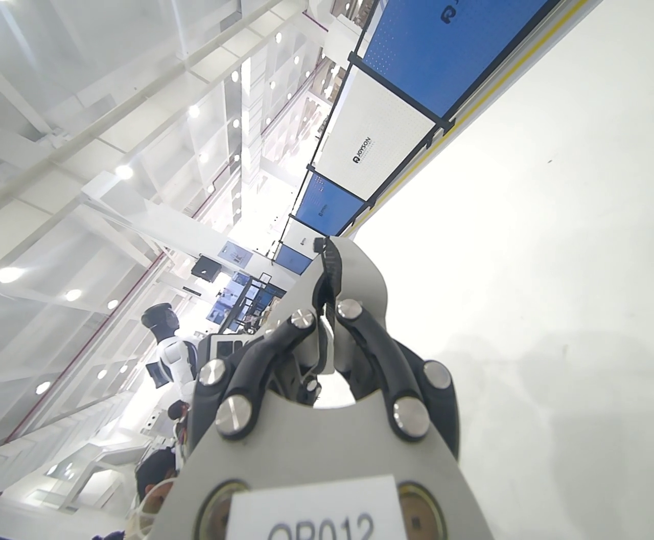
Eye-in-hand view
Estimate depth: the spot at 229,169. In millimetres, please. The spot at 229,169 sits about 6878 mm away.
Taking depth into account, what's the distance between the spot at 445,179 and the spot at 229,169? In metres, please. It's about 7.699 m.
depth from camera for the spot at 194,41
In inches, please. It's 193.4 in away.
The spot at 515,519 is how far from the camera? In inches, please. 4.7 in or so.
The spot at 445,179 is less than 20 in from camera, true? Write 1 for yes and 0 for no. 1
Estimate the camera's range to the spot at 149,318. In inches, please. The camera is 58.0 in from the spot at 149,318.
